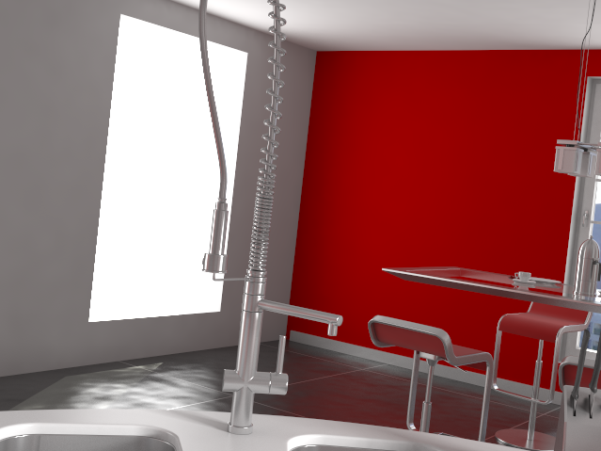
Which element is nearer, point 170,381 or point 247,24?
point 170,381

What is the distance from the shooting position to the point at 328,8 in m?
5.65

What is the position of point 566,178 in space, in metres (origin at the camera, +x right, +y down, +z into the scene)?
(1.96, -0.35, 6.02)

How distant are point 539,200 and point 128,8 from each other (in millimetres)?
3249

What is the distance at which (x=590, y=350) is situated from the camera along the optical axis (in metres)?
5.99

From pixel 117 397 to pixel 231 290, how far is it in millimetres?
1974

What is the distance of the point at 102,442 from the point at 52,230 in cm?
410

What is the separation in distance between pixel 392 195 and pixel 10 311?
3.12 metres

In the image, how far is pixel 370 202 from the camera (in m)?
7.05

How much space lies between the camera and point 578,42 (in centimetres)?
577

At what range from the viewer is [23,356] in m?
5.43

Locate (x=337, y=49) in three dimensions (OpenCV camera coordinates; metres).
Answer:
(0.32, -1.53, 7.24)

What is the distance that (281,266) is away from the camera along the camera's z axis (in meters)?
7.40

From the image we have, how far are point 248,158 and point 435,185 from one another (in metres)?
1.55

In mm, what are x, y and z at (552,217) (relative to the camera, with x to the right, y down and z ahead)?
(1867, -62, 6074)

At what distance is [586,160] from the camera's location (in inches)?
160

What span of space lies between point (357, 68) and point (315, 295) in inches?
79.3

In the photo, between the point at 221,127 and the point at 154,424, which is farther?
the point at 221,127

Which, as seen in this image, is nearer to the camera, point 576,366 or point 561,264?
point 576,366

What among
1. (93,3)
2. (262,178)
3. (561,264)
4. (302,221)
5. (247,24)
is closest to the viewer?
(262,178)

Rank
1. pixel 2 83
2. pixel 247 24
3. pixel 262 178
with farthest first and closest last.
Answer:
pixel 247 24 > pixel 2 83 > pixel 262 178

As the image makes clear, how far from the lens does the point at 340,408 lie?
17.5 ft

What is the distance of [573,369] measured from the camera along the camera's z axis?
3.03 metres
